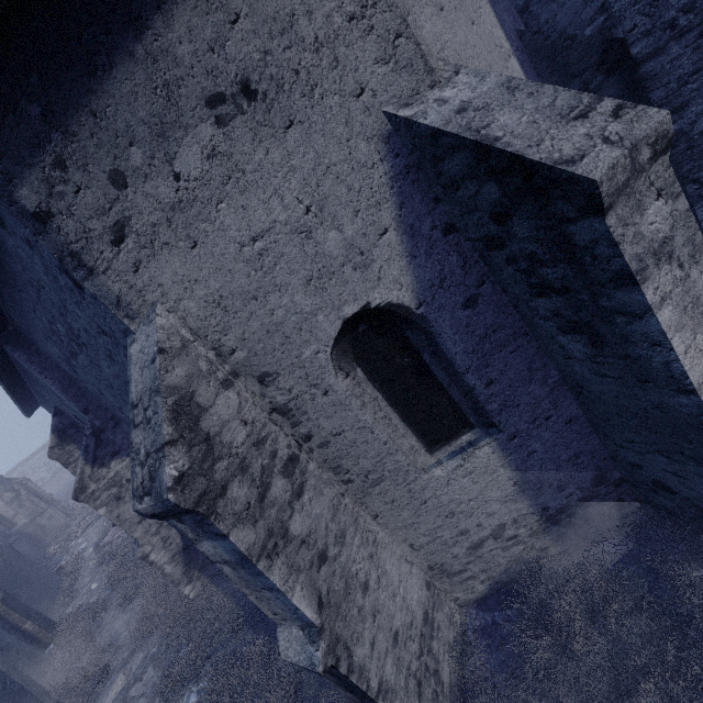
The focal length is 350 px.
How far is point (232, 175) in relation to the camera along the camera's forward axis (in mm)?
2820

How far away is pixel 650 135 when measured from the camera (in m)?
2.00

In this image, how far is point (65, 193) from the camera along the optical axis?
288 centimetres

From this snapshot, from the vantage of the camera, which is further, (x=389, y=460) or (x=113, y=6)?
(x=389, y=460)

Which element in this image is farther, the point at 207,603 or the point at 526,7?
the point at 207,603

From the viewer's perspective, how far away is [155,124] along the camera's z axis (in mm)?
2697

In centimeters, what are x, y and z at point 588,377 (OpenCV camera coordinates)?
(211, 23, 313)

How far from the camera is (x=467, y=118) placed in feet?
7.80

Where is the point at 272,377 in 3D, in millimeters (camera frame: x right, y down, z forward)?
(-774, 254, 3463)

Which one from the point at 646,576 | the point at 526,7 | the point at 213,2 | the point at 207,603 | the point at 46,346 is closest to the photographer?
the point at 213,2

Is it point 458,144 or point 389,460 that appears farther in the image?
point 389,460

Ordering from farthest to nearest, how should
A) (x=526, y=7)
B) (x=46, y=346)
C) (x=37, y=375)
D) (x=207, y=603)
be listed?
(x=207, y=603) > (x=37, y=375) > (x=46, y=346) > (x=526, y=7)

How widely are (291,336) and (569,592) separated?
12.8 ft

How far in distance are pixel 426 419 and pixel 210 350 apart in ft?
7.54

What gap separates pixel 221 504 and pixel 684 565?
14.2 feet

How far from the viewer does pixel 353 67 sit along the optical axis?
2562 mm

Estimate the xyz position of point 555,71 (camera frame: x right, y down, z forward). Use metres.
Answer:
(2.37, -3.25, 4.09)

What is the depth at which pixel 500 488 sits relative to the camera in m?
3.94

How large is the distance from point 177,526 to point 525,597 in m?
4.14

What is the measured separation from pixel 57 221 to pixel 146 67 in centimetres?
143

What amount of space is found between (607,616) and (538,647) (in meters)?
0.75

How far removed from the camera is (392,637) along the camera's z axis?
11.6ft

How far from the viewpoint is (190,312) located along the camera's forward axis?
3.23 m
